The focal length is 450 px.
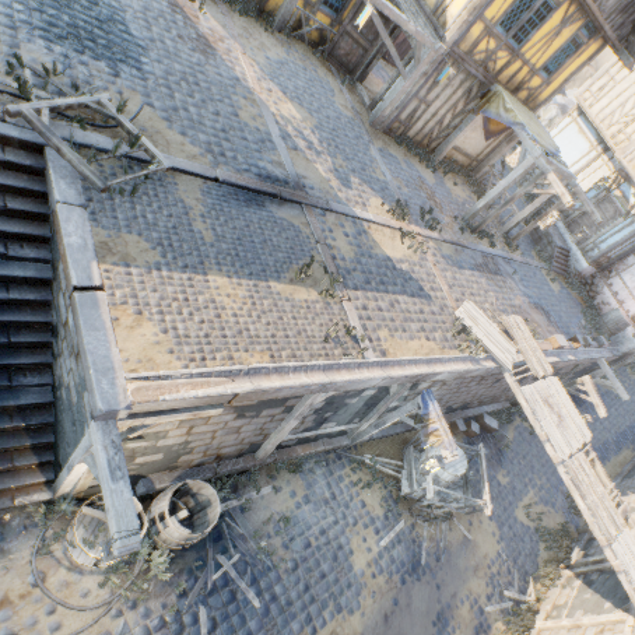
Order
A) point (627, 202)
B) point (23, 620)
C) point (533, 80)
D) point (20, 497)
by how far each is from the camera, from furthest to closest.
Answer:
point (627, 202), point (533, 80), point (20, 497), point (23, 620)

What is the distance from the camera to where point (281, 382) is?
22.4ft

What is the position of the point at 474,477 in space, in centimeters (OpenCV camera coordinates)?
(497, 509, 1338)

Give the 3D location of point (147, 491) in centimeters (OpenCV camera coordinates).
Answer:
(-300, 312, 780)

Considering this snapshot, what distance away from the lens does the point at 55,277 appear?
681cm

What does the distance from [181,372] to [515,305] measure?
12016mm

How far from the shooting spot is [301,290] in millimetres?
8509

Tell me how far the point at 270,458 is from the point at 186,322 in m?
4.20

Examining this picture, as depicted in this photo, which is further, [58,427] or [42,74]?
[42,74]

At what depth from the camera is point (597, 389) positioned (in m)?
22.2

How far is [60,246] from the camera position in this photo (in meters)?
6.33

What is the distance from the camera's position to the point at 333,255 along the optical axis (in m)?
9.75

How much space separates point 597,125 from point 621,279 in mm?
7323

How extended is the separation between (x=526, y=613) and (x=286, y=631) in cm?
809

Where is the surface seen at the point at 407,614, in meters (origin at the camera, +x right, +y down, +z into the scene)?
(2.09, 6.91, 9.57)

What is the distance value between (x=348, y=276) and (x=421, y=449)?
5.38 meters

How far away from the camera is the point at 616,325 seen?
18.3 meters

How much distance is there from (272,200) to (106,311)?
15.2 feet

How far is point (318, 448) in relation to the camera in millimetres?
10315

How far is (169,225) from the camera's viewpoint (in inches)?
294

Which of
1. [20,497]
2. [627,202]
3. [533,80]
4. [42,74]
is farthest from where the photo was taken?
[627,202]

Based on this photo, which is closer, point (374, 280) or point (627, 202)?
point (374, 280)

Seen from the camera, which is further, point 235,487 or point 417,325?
point 417,325
